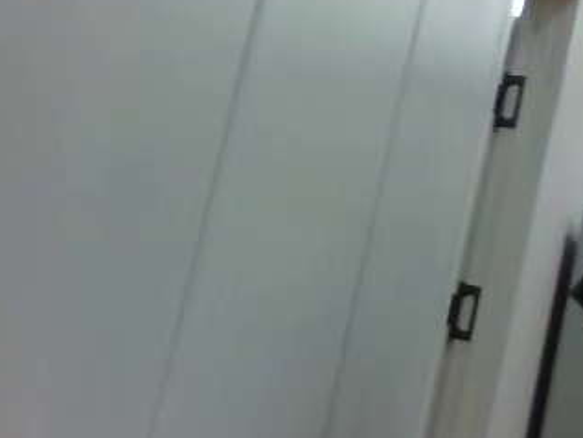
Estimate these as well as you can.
[INFO] farther object (the surface at (217, 225) | the surface at (438, 127)): The surface at (438, 127)
[INFO] the surface at (133, 339) distance from viewpoint: 564 millimeters
[INFO] distance from the surface at (133, 339) to the surface at (425, 26): 499 millimeters
